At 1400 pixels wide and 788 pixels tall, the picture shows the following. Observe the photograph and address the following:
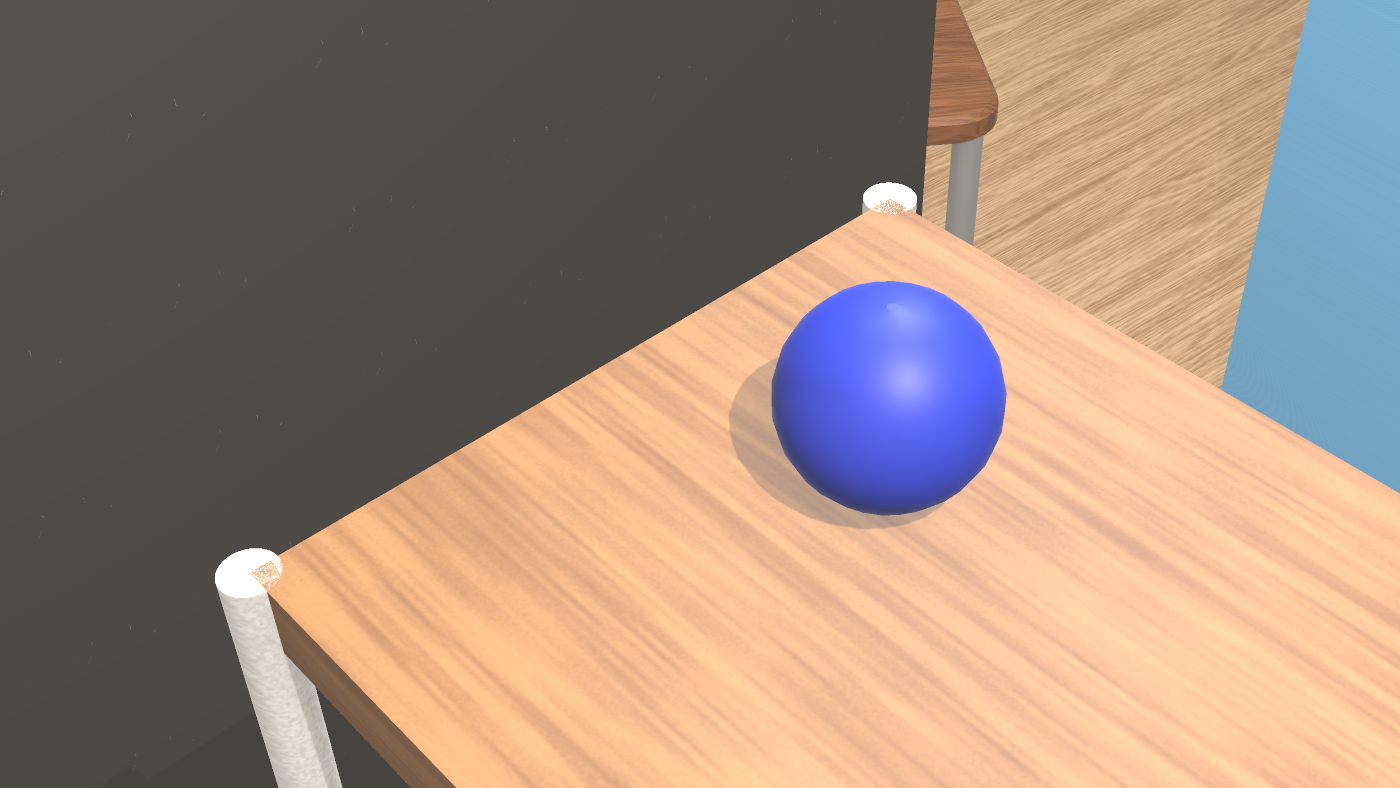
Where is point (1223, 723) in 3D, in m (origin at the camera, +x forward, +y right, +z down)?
(0.275, 0.081, 0.051)

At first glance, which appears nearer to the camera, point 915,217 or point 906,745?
point 906,745

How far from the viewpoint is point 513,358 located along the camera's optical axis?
0.607 metres

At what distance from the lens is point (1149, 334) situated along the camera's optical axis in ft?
6.735

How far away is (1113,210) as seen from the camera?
2234 millimetres

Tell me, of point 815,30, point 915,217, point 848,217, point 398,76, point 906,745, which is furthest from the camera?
point 848,217

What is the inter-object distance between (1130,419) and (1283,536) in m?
0.037

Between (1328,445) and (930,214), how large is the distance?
2.003ft

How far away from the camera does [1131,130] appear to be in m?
2.367

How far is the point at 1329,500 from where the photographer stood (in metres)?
0.310

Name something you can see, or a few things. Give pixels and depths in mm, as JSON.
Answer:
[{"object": "ball", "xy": [888, 398], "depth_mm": 283}]

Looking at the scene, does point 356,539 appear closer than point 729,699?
No

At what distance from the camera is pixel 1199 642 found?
0.287 metres

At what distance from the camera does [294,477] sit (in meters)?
0.572

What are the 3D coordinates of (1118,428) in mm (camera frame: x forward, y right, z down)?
(325, 76, 6)

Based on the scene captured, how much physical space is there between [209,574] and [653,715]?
329mm

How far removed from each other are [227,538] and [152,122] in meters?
0.152

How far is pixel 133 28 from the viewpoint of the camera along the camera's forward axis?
0.454 m
